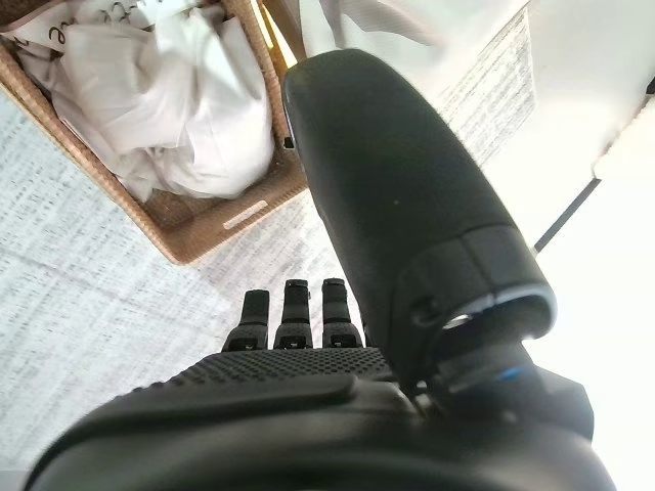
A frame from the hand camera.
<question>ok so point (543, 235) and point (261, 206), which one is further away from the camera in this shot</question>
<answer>Point (543, 235).</answer>
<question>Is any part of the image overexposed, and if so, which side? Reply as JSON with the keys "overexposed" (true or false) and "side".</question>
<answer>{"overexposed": true, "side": "right"}</answer>
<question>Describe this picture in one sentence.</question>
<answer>A black robotic hand is seen up close above a pale patterned surface, with a brown container holding crumpled white fabric at the upper left.</answer>
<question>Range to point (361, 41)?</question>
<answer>489 mm.</answer>
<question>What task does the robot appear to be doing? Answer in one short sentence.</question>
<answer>It seems to be handling white fabric in or near a container, perhaps sorting laundry.</answer>
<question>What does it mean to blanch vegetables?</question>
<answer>Boil briefly, then cool in ice water</answer>
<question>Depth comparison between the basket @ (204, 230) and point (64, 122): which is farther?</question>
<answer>The basket @ (204, 230).</answer>
